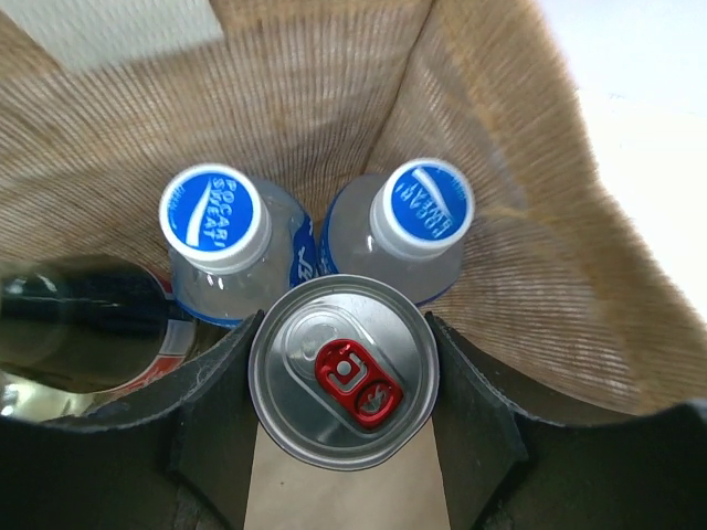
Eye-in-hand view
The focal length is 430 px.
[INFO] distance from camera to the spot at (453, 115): 13.3 centimetres.
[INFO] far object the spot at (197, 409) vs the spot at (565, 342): The spot at (565, 342).
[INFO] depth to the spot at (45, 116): 11.8 centimetres.
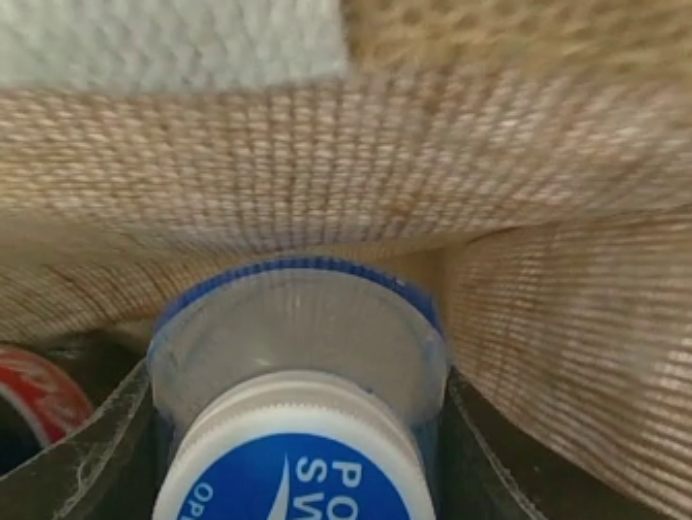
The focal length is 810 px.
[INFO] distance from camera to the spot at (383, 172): 9.8 centimetres.
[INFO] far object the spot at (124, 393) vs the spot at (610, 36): The spot at (124, 393).
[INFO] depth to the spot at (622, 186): 10.3 centimetres.
